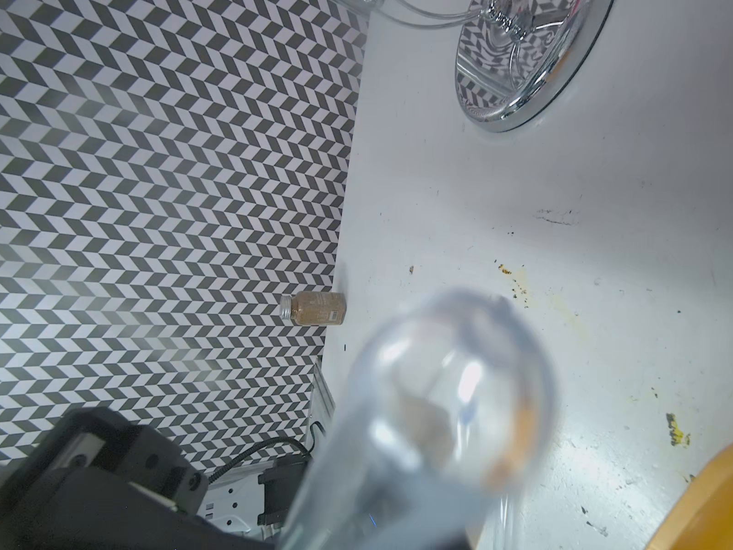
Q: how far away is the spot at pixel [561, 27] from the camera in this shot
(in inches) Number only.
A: 7.9
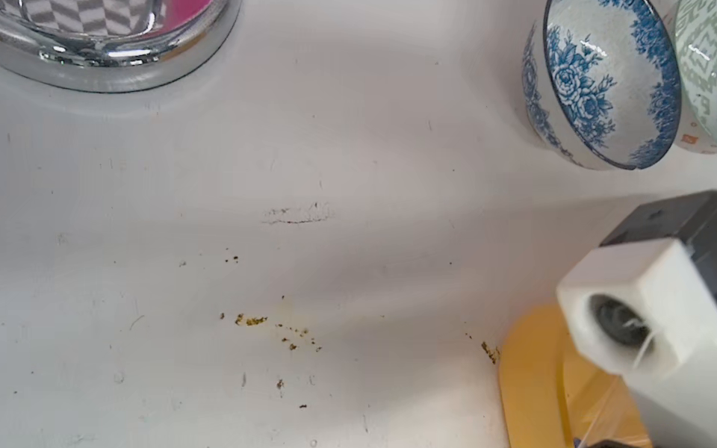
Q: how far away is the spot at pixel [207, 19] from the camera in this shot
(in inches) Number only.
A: 10.2
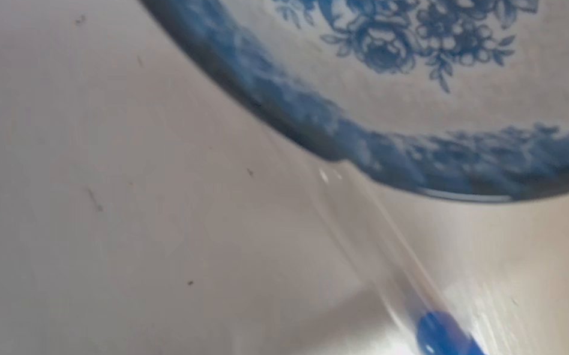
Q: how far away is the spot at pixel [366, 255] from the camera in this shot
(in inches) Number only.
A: 4.5
